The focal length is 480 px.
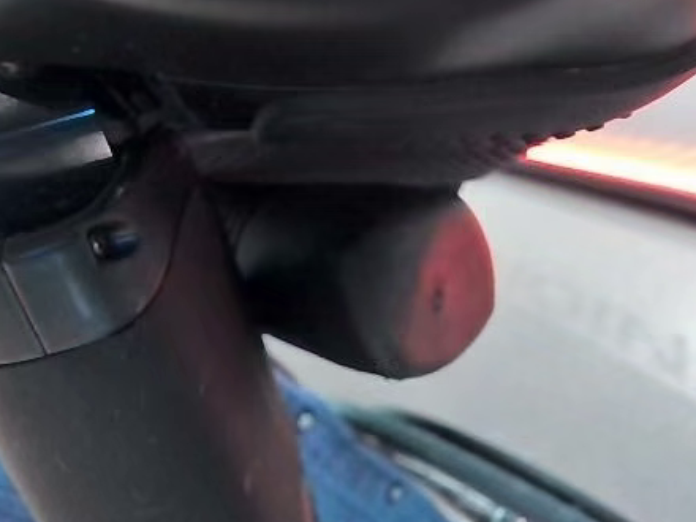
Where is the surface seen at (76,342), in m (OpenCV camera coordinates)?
(-0.031, 0.009, 0.050)

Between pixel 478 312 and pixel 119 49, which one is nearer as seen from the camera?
pixel 119 49

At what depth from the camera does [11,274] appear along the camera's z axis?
48mm

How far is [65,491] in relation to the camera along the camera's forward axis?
0.057m

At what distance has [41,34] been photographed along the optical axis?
47 mm

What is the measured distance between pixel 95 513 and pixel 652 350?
2.784ft

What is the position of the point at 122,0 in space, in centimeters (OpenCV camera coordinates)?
(-2.1, -2.3, 4.4)

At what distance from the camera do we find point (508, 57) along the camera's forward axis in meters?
0.055

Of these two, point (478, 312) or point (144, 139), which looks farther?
point (478, 312)

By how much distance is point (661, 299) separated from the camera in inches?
31.34

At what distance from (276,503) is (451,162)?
2.18 inches

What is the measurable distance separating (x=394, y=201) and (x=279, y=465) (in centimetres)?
4.4

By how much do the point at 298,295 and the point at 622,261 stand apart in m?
0.937

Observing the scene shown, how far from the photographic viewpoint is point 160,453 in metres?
0.057

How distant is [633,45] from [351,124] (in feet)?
0.101

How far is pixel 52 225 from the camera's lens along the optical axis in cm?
5.0

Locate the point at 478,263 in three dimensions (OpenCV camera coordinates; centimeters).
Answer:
(2.1, 0.1, 8.3)

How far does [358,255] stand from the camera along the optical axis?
0.073 m

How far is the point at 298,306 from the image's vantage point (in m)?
0.076

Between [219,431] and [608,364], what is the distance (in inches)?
32.95
